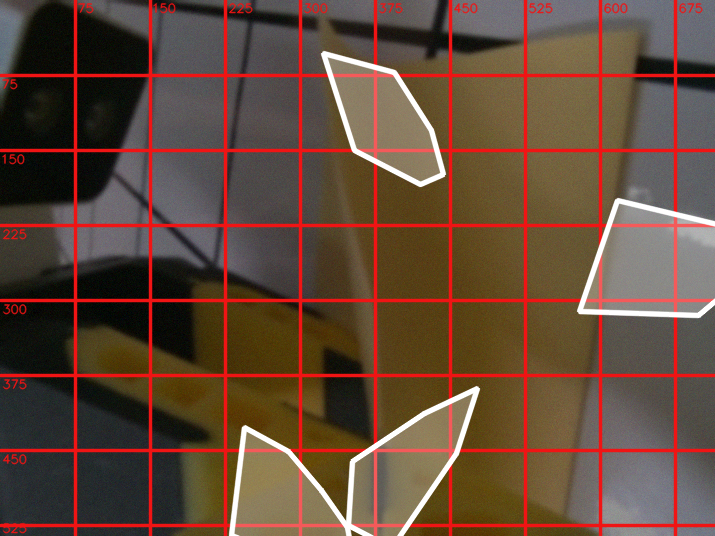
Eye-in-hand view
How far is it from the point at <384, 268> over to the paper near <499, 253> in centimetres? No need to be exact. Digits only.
3
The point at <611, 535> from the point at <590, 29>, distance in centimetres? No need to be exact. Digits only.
9
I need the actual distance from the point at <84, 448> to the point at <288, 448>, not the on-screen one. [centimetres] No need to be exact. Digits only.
3
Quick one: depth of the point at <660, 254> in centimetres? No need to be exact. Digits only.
10
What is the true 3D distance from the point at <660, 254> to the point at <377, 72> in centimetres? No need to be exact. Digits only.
9
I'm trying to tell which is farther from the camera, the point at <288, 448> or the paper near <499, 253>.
paper near <499, 253>
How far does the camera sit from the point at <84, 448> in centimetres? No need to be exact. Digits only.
9
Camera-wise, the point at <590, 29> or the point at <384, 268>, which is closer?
point at <590, 29>
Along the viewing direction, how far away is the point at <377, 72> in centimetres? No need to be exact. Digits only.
15
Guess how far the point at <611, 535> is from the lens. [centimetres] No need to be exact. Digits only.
10
